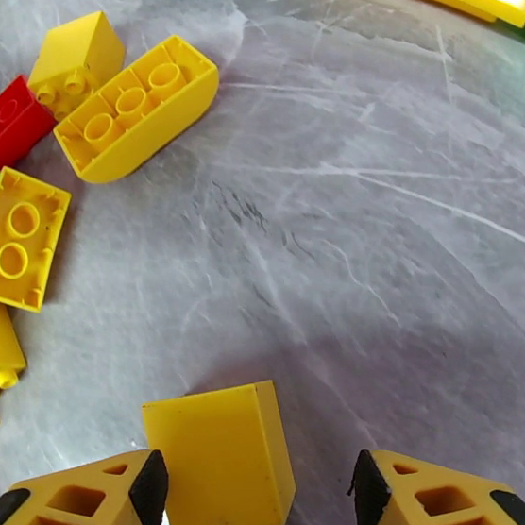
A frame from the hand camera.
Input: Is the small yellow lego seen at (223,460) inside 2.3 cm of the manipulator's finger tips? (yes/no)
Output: Yes
